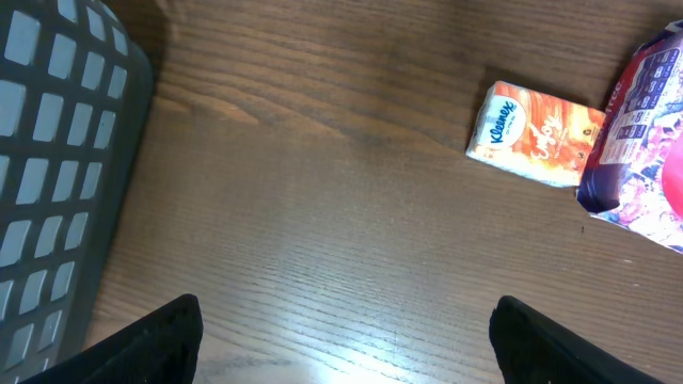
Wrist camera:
Prompt: The orange pack: how far in front of the fingers, along the direction the hand points, in inches?
Response: 6.0 inches.

Prompt: How far vertically does the orange pack sit from the gripper's forward line, in the gripper's own frame, in inches?
Response: Up 0.3 inches.

Prompt: Figure out whether the orange pack lies left or right of the hand.
Response: Right.

